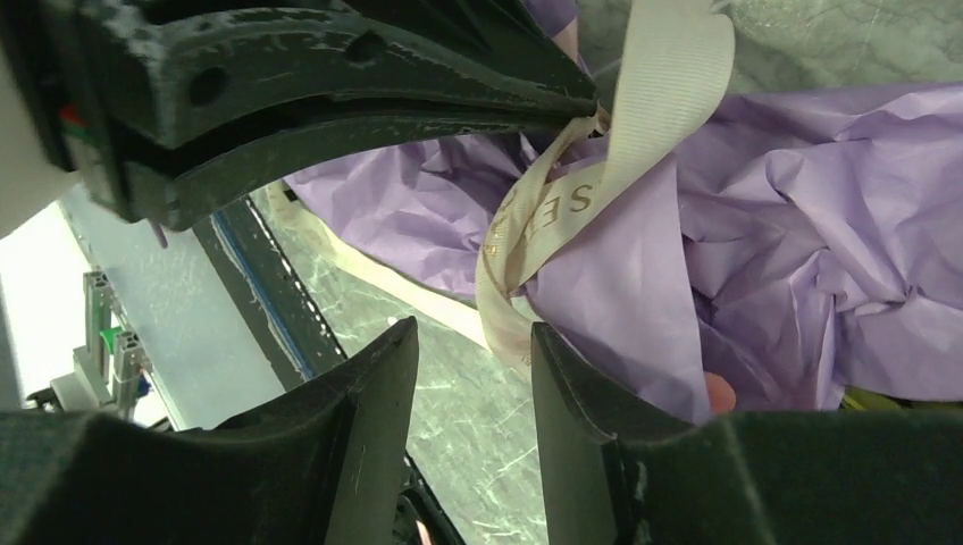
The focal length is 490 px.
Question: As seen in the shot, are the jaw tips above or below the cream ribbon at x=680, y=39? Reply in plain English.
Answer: In the shot, the jaw tips are below the cream ribbon at x=680, y=39.

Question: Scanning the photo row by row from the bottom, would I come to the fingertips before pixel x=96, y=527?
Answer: No.

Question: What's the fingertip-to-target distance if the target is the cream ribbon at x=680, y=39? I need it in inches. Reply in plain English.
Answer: My estimate: 3.7 inches.

